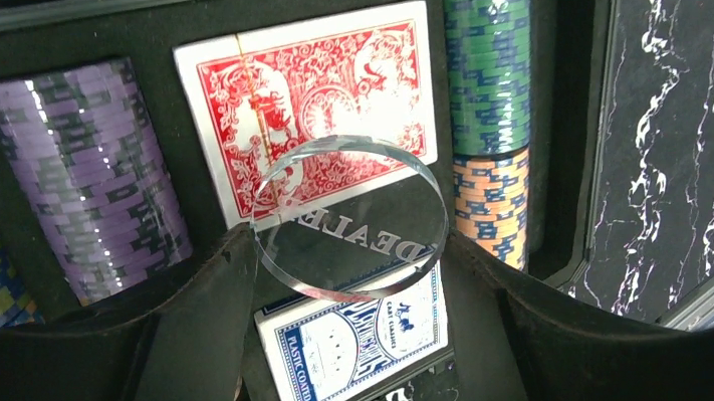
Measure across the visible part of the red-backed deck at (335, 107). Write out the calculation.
True size ≈ 8.8 cm
Opposite edges: (200, 136), (430, 87)
Size in the image = √((430 − 200)² + (136 − 87)²) = 235 px
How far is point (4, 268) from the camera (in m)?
0.128
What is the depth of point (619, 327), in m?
0.065
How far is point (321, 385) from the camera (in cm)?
20.0
